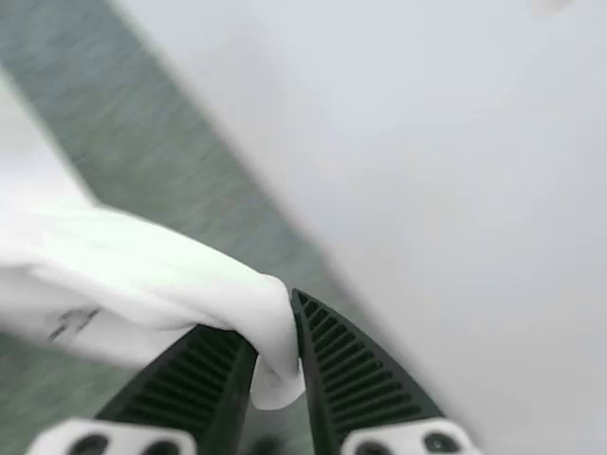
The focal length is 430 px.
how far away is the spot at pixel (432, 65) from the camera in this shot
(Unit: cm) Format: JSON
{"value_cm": 38.6}
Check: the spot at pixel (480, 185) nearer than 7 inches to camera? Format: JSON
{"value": false}
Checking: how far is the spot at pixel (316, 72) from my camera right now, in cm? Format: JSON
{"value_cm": 44.3}
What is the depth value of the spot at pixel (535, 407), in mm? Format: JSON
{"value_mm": 549}
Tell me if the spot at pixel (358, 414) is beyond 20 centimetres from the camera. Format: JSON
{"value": false}
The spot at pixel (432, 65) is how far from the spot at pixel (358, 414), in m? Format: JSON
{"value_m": 0.365}
